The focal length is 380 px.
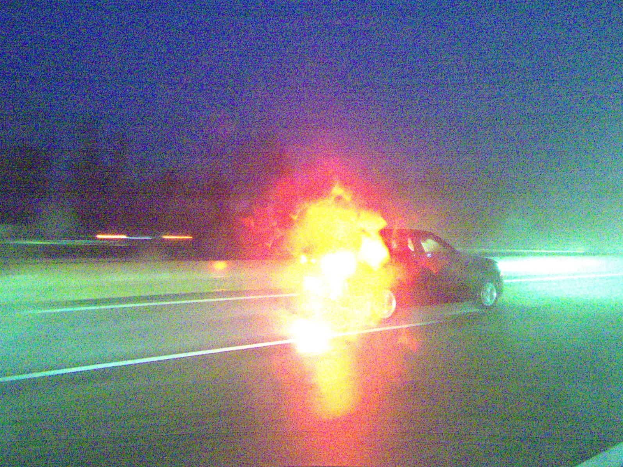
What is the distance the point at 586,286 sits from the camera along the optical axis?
11.6 metres

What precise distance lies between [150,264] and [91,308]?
70.7 inches

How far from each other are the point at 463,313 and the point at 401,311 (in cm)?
133

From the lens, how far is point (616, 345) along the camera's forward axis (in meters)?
5.28

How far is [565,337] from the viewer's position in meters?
5.75

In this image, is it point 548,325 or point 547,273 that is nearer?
point 548,325

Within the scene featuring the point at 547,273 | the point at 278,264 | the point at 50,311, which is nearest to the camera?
the point at 278,264

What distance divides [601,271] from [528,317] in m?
13.8

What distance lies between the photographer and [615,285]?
12184 mm

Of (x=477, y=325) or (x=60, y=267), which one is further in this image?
(x=60, y=267)

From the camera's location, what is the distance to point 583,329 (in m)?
6.15

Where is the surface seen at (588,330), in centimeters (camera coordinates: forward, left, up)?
(620, -463, -156)

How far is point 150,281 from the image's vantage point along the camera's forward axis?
954 cm

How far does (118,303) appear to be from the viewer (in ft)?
26.8

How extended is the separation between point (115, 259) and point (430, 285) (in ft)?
29.5

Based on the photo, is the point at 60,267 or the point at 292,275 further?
the point at 60,267

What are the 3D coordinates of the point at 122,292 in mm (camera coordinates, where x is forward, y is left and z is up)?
(9137, 4406, -1322)

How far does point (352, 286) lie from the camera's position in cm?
641

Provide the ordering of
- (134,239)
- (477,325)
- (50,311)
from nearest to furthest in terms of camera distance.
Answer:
(477,325) → (50,311) → (134,239)

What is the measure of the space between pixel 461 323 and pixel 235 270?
3.92 metres

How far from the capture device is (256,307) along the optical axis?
5589mm

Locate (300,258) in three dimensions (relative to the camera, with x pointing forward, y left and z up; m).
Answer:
(5.95, 0.17, -0.38)

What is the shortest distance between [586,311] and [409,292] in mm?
3918
